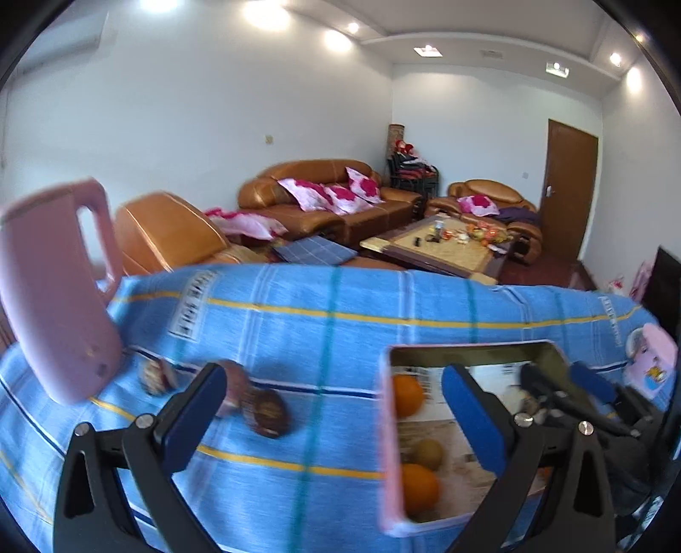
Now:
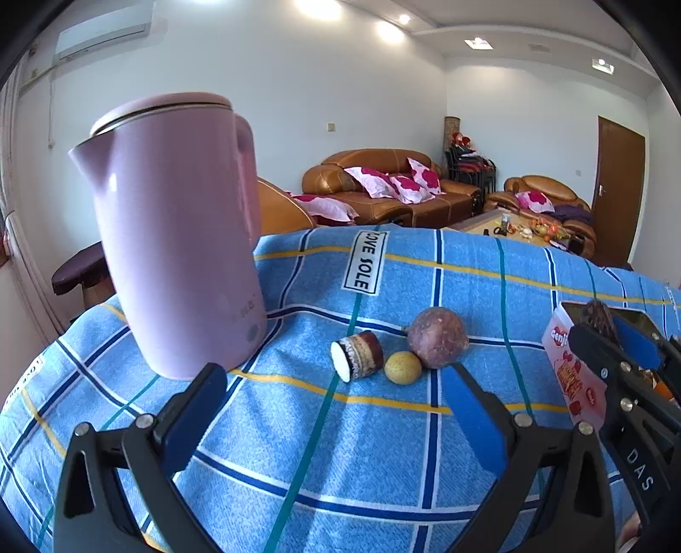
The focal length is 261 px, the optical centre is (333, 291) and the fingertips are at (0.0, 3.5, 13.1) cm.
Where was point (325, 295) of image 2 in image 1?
[156, 339]
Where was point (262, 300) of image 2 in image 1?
[117, 339]
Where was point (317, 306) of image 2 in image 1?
[149, 350]
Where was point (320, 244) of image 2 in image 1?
[162, 289]
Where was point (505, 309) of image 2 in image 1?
[327, 352]
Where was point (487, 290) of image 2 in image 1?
[308, 331]
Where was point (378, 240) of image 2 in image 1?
[206, 283]
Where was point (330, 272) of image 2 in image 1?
[162, 317]
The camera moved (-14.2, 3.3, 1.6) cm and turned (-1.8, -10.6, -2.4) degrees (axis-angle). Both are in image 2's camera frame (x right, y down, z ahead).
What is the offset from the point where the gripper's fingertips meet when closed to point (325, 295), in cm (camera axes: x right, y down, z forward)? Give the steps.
In image 1: (156, 339)
Lens distortion: too large to triangulate
Estimated depth ≈ 25.7 cm
Right of the camera = (x − centre x) × depth ÷ focal length = (325 − 333) × 25.7 ÷ 261 = -0.8 cm
Down from the camera = (y − centre y) × depth ÷ focal length = (295 − 291) × 25.7 ÷ 261 = 0.4 cm
From the fingertips = (right, down, depth) − fingertips = (-0.8, 0.4, 25.7) − (0.0, 3.5, 13.1) = (-0.8, -3.1, 12.6) cm
If I closed now, would that point be between the fingertips? no
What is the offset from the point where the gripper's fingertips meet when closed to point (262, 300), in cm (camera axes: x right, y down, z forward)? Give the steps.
In image 1: (117, 339)
Lens distortion: too large to triangulate
Estimated depth ≈ 23.8 cm
Right of the camera = (x − centre x) × depth ÷ focal length = (262 − 333) × 23.8 ÷ 261 = -6.5 cm
Down from the camera = (y − centre y) × depth ÷ focal length = (300 − 291) × 23.8 ÷ 261 = 0.8 cm
From the fingertips = (right, down, depth) − fingertips = (-6.5, 0.8, 23.8) − (0.0, 3.5, 13.1) = (-6.5, -2.7, 10.7) cm
If I closed now, would that point be between the fingertips? no
